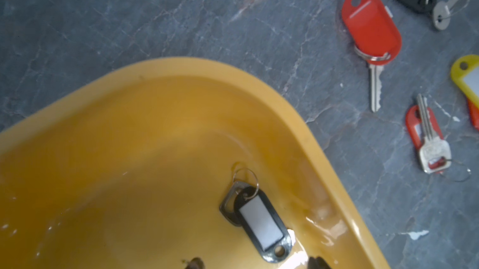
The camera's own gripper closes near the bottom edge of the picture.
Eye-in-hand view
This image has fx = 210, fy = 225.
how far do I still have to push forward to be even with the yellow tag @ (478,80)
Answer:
~95 millimeters
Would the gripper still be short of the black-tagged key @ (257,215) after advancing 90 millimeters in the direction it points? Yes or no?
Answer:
no
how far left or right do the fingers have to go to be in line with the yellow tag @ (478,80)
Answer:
162 millimeters right
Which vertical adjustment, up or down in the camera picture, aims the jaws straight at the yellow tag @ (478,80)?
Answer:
up
